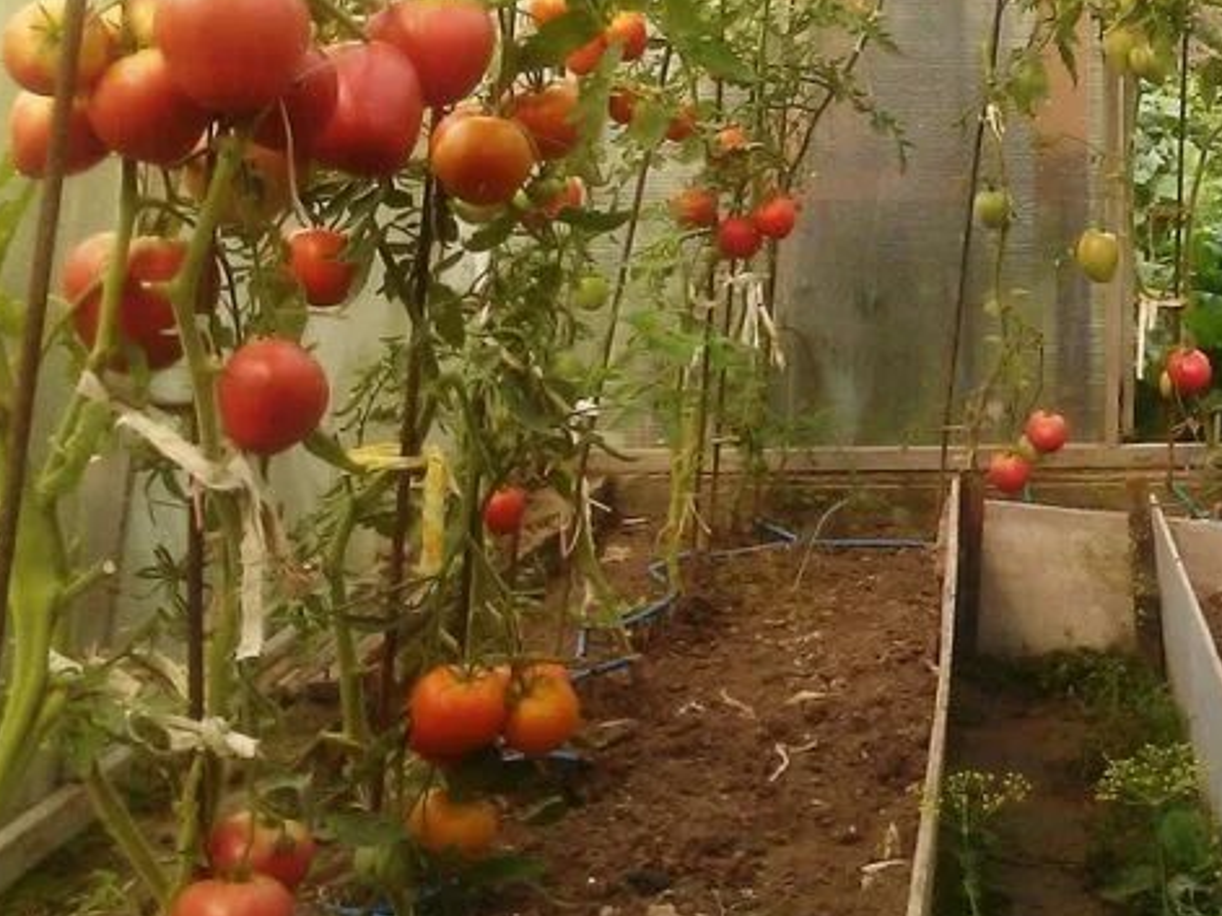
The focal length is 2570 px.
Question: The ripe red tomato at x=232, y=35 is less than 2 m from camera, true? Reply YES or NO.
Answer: YES

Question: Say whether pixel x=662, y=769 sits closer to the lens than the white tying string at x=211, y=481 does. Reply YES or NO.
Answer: NO

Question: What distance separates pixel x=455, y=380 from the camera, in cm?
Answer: About 196 cm.

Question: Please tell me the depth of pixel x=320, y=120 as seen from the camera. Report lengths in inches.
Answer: I'd estimate 56 in.

